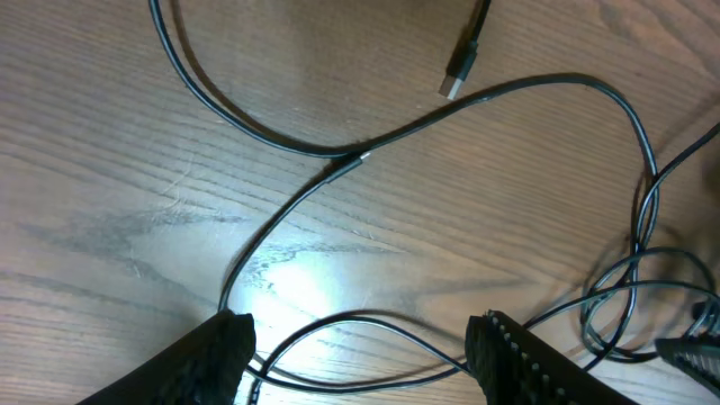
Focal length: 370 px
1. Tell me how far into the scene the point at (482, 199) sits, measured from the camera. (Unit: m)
about 0.258 m
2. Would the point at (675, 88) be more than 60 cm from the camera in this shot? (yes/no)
no
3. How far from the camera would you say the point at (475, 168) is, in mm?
about 250 mm
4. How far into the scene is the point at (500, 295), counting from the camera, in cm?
about 28.7 cm
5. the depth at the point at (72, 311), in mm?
about 234 mm
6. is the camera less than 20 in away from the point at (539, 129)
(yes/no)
yes
